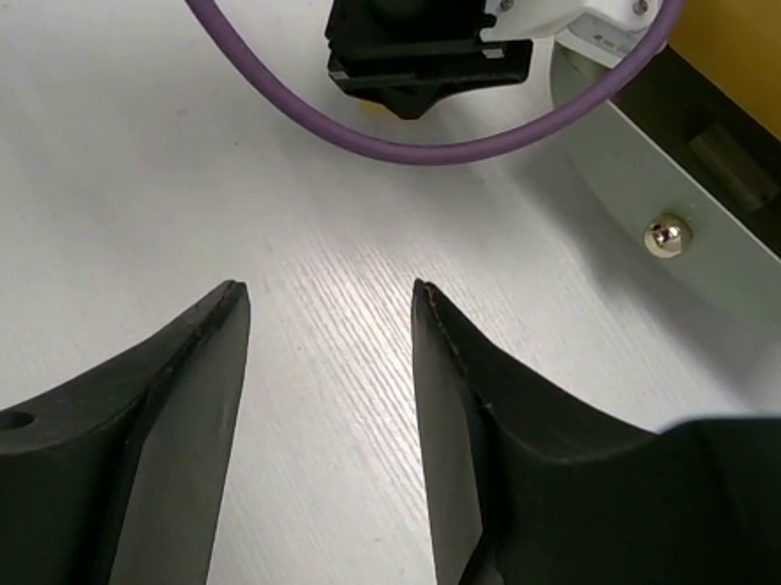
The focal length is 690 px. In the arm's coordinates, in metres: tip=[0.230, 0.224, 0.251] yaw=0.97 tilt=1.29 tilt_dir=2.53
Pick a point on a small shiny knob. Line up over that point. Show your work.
Small shiny knob: pixel (665, 236)
Going straight down, the gripper lands at: (313, 427)
Error right in the picture ≈ 0.174 m
Error up in the picture ≈ 0.089 m
Picture right, in the arm's axes = (cos(yaw), sin(yaw)) = (cos(0.97), sin(0.97)) = (0.565, 0.825)
Picture up, in the arm's axes = (-sin(yaw), cos(yaw)) = (-0.825, 0.565)
Move = error right × picture right + error up × picture up = 0.174 × (0.565, 0.825) + 0.089 × (-0.825, 0.565) = (0.025, 0.194) m
Goal = tip + move = (0.230, 0.224) + (0.025, 0.194) = (0.255, 0.418) m
Distance to move = √(0.025² + 0.194²) = 0.196 m
Already lined up (within 0.02 m)? 0.196 ≥ 0.02, so no
